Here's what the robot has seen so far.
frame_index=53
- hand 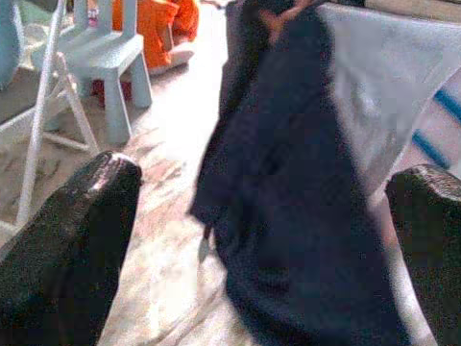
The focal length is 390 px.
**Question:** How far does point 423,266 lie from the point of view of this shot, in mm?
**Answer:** ~88 mm

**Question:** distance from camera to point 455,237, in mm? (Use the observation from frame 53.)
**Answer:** ~75 mm

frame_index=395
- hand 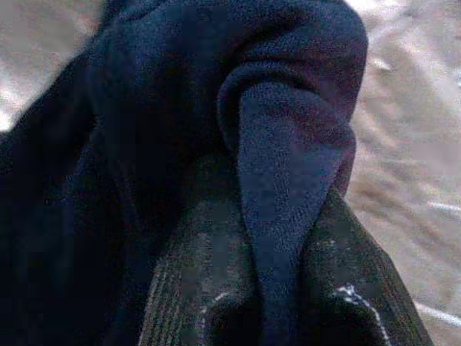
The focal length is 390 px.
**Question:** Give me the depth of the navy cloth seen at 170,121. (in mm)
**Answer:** ~82 mm

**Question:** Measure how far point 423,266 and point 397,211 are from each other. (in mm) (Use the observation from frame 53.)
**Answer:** ~16 mm

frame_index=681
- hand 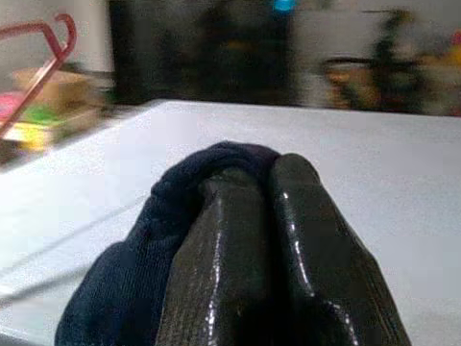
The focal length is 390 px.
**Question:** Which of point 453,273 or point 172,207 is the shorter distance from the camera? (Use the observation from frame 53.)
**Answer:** point 453,273

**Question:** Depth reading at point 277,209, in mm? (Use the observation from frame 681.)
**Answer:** ~77 mm

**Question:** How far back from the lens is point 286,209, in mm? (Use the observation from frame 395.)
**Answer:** ~62 mm

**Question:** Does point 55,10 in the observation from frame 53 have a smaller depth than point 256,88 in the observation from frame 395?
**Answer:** no

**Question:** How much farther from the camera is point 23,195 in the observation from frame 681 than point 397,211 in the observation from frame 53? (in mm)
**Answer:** 374 mm

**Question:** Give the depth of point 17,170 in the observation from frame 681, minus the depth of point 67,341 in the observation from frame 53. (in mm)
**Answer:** 490 mm

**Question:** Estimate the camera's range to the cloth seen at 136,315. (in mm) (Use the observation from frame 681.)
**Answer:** ~89 mm

